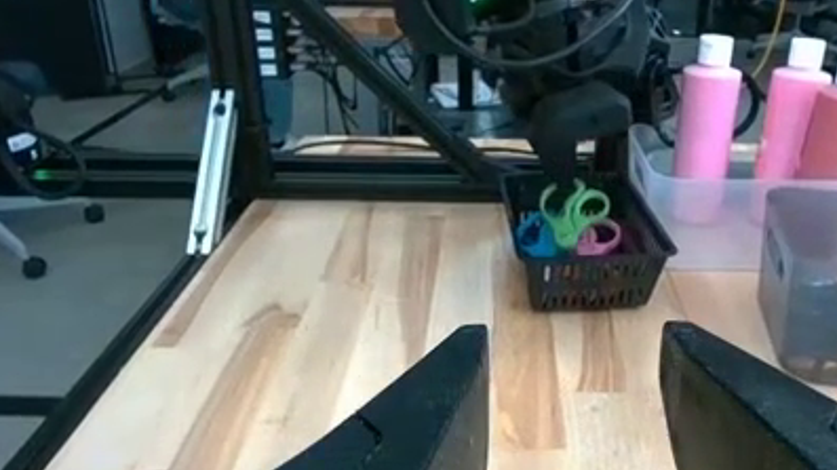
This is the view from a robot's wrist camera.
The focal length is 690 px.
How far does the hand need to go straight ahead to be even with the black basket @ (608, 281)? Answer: about 13.9 in
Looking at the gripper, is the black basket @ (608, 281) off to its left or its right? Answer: right
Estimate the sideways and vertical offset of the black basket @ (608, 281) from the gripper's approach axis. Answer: right by 1.9 in; down by 5.4 in
